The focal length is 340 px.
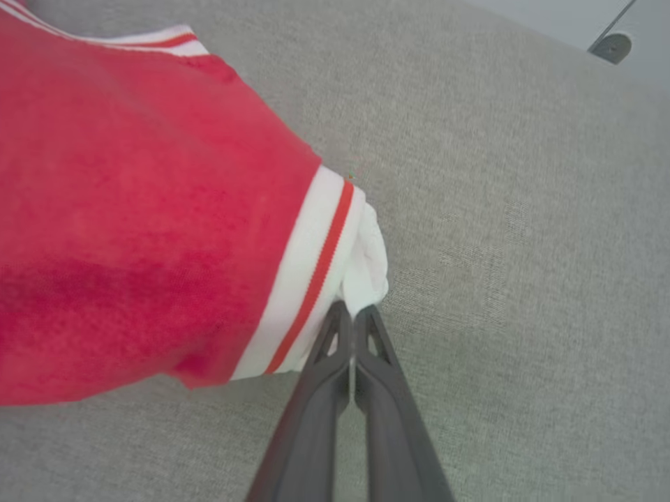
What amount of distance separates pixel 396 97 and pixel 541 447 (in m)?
0.193

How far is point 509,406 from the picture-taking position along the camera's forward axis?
0.157 m

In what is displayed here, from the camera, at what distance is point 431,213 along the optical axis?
0.586 feet

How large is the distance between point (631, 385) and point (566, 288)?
0.058 meters

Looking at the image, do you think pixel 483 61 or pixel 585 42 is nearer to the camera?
pixel 483 61

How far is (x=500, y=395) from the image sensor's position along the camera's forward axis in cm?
15.8

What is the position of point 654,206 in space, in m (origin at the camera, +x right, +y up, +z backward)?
(0.202, 0.028, -0.207)

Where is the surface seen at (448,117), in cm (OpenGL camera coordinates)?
(6.6, 7.8, -19.9)

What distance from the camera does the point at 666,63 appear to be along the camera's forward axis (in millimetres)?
429

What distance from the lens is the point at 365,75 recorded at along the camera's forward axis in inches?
7.88

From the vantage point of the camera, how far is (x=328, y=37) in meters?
0.206

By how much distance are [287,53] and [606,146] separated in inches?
8.25

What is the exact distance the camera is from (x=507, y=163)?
0.644ft

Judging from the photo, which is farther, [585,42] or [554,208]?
[585,42]

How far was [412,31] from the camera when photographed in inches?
8.77

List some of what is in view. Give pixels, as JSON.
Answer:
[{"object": "garment", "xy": [111, 208]}]

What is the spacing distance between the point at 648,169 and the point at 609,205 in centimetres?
5.4

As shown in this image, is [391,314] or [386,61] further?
[386,61]
